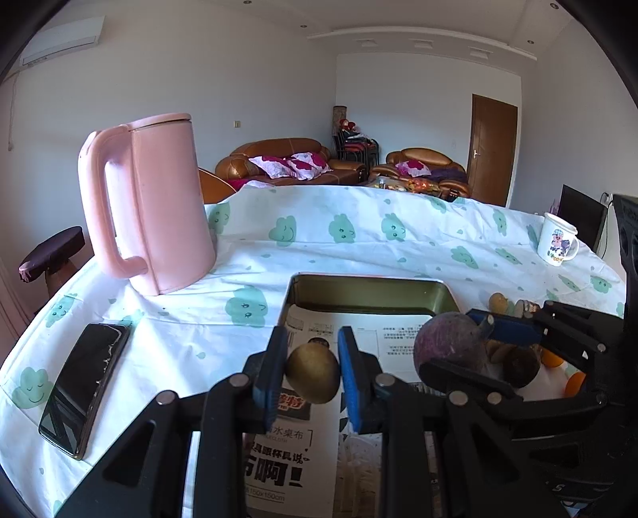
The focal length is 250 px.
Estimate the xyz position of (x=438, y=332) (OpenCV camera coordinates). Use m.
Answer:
(0.072, 0.034, 0.123)

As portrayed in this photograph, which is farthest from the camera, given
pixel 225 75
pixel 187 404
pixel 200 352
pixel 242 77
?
pixel 242 77

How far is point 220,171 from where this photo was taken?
2333mm

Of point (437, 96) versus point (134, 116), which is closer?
point (134, 116)

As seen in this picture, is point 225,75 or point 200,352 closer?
point 200,352

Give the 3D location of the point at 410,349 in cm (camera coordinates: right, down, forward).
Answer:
(8.8, 6.9, 19.9)

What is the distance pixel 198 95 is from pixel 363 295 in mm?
2731

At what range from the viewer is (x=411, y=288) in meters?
0.22

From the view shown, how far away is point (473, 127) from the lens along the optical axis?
2.94 metres

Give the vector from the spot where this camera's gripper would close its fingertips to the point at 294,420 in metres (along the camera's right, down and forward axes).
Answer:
(-0.012, 0.065, 0.013)

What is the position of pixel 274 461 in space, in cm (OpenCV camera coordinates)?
(-2.3, 11.5, 11.4)

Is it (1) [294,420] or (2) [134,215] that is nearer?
(1) [294,420]

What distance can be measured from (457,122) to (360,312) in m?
4.55

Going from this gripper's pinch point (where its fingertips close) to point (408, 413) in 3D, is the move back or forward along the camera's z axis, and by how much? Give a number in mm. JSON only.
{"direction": "back", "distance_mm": 70}

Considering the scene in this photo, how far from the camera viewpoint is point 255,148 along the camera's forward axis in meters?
2.51

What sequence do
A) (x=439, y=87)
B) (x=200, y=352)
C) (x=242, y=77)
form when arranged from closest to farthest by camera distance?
1. (x=200, y=352)
2. (x=242, y=77)
3. (x=439, y=87)

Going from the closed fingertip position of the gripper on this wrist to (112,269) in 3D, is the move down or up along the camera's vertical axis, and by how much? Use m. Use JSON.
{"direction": "up", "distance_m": 0.037}

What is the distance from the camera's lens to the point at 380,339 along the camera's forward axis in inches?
8.31

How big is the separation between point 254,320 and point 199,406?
0.16 m

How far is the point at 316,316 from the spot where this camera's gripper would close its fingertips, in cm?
10.4

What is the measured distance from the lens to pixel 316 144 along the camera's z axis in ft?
11.08

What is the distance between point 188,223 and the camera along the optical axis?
26.8 centimetres

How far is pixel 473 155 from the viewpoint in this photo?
3.18 m

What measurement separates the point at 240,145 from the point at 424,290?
9.729 ft

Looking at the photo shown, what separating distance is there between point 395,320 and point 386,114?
4.64 metres

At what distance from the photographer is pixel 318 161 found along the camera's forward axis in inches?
117.21

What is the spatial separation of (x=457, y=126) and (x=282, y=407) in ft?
15.28
